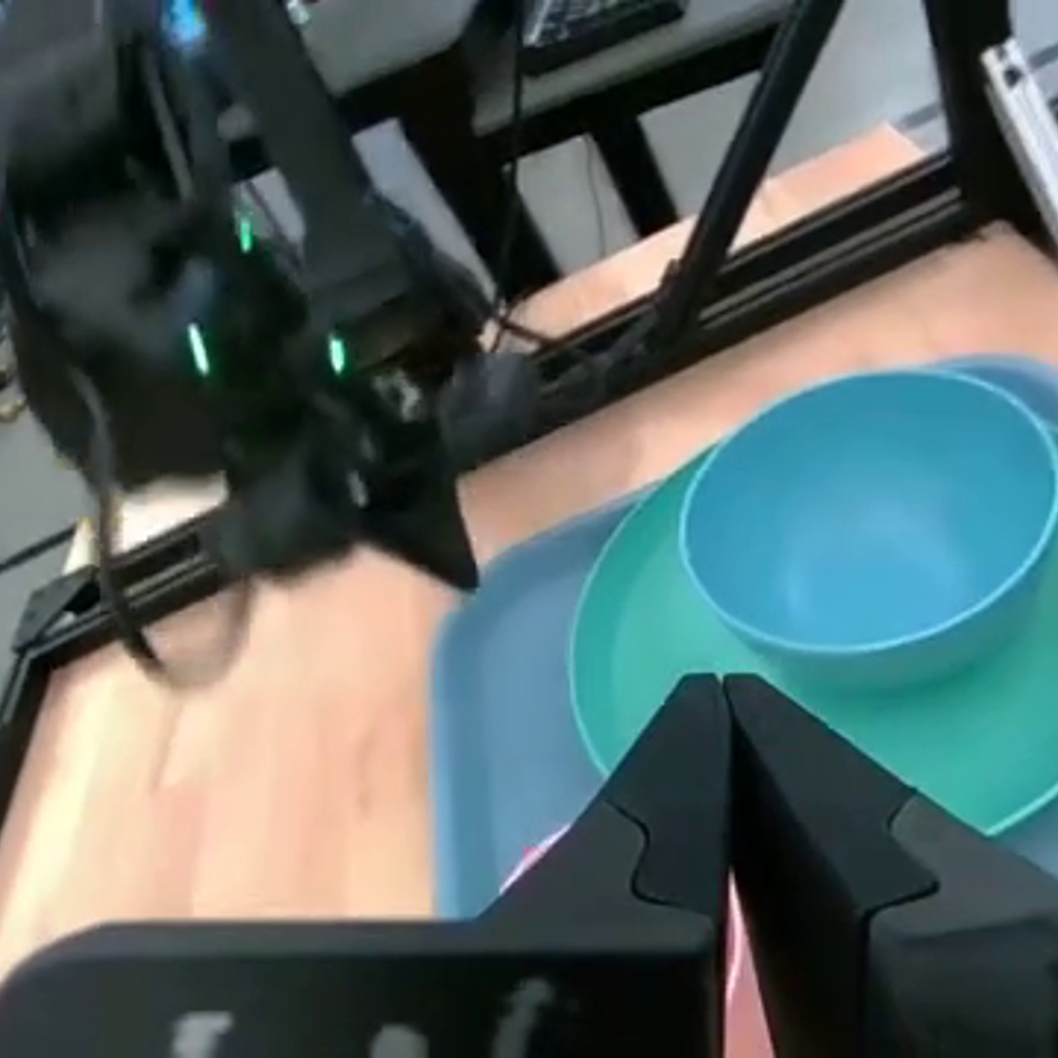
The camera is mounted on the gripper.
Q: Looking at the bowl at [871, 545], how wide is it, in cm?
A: 14.2 cm
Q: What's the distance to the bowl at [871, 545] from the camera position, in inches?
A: 16.6 in
